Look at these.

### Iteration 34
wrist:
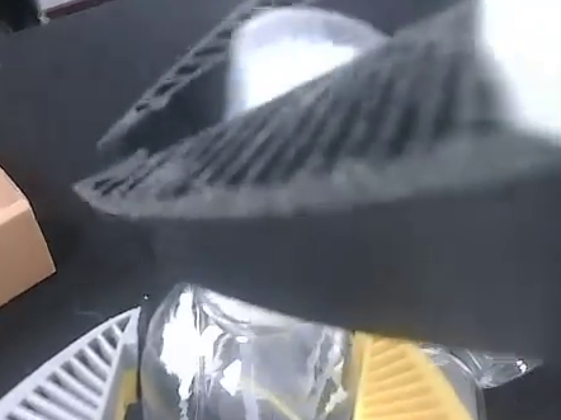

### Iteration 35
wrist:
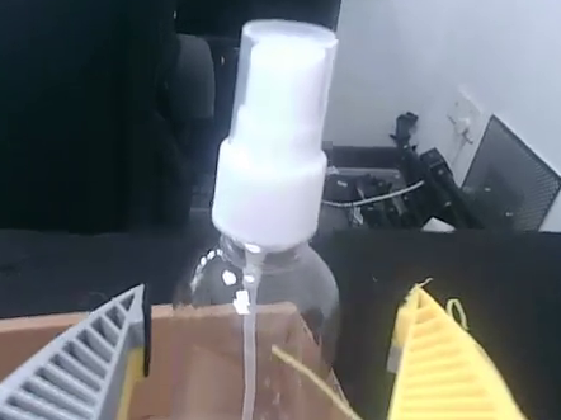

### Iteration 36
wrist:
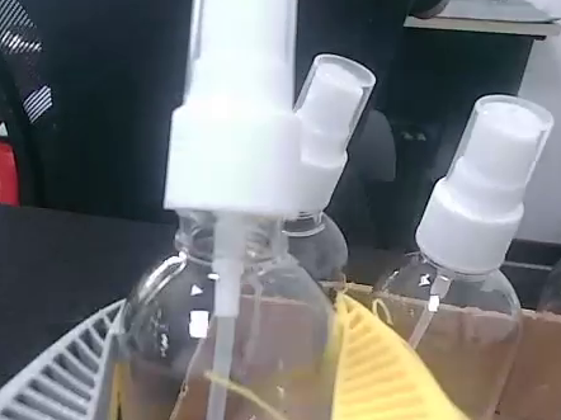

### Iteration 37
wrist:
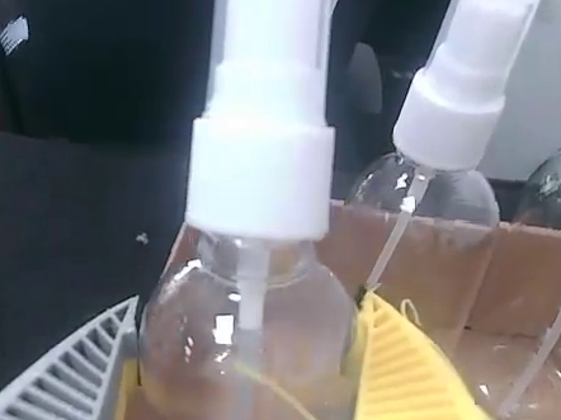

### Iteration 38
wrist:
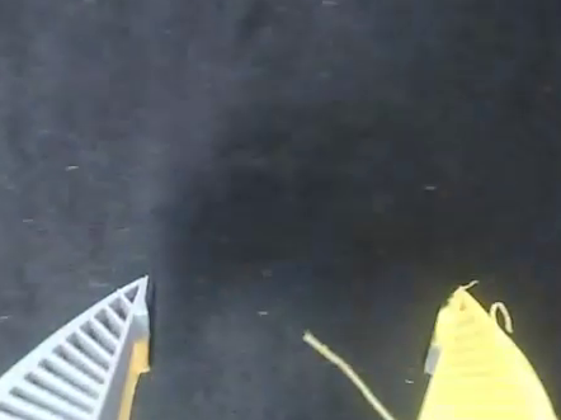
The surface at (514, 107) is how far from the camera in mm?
135 mm.
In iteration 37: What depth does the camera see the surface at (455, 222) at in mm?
162 mm.
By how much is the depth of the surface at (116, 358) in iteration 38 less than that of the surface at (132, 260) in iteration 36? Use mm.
242 mm.
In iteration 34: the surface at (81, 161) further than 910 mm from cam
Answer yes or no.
No.
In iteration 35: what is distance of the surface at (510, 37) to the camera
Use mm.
1282 mm.
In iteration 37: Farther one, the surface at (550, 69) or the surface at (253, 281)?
The surface at (550, 69).
